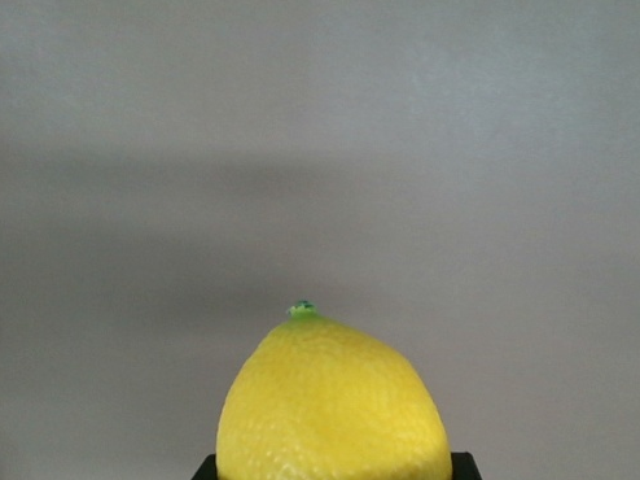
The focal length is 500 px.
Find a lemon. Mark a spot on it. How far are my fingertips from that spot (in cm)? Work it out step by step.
Where the fingertips would meet: pixel (340, 470), depth ≈ 16.4 cm
Lemon: pixel (334, 457), depth ≈ 12.3 cm
Ahead = object depth - fingertip depth = 12.3 - 16.4 = -4.1 cm
Right of the fingertips ≈ 0.1 cm
Down from the fingertips ≈ -1.8 cm
Straight-line distance = sqrt(ahead^2 + right^2 + down^2) = sqrt((-4.1)^2 + 0.1^2 + (-1.8)^2) = 4.5 cm
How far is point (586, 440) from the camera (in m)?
0.481
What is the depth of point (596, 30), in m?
0.378
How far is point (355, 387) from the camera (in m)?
0.134
